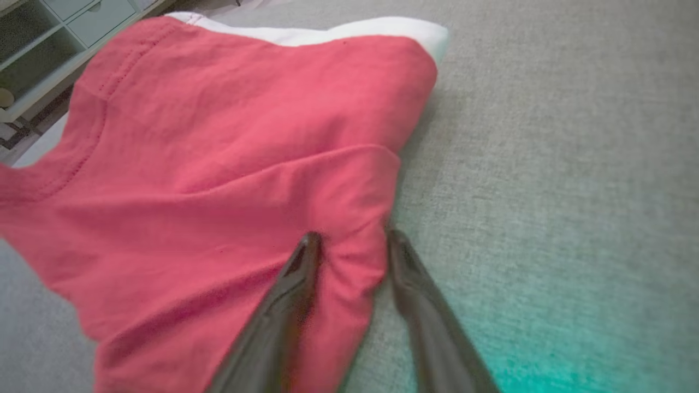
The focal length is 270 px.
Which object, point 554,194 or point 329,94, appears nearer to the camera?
point 554,194

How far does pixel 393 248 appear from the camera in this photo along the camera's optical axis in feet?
0.30

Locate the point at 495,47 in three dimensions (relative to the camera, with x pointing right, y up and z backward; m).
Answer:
(0.071, 0.084, -0.130)

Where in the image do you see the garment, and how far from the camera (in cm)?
(218, 164), 11.0 cm

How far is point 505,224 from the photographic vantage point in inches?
3.40

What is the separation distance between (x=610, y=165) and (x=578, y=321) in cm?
5.3

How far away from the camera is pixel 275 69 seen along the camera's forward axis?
12.3 centimetres

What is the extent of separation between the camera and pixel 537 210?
0.280 feet

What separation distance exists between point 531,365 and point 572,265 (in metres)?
0.03

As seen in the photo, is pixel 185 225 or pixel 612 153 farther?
pixel 185 225

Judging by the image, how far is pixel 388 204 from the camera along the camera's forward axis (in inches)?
3.74

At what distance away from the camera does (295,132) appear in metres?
0.10

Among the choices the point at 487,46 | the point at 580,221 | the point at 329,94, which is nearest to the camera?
the point at 580,221

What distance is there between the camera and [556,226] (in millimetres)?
81

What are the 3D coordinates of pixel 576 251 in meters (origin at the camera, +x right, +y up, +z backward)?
(0.066, -0.010, -0.077)

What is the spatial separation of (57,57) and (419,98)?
2283mm

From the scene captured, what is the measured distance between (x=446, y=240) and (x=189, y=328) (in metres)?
0.09

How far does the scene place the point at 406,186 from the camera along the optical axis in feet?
0.34
